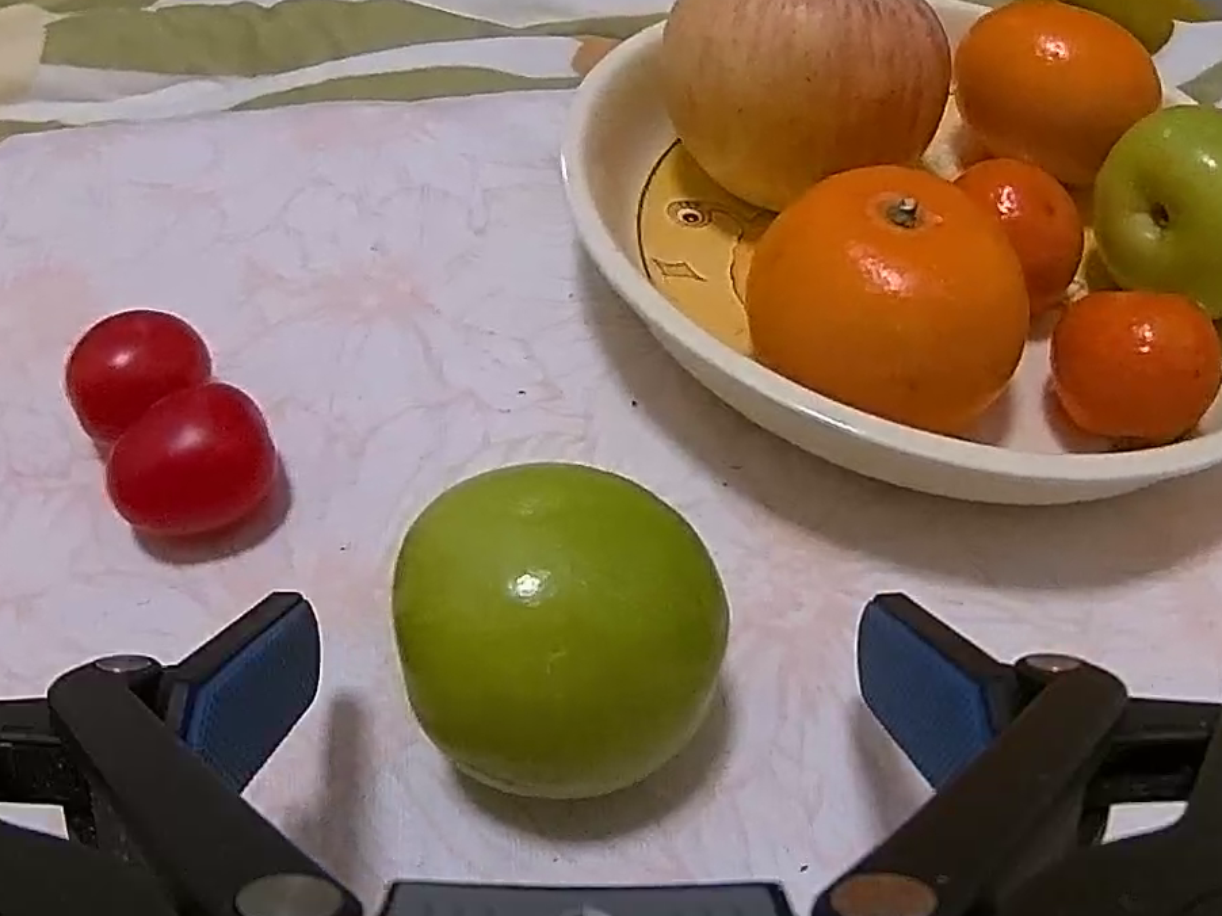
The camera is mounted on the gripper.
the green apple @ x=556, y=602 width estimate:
49 mm
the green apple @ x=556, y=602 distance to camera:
135 mm
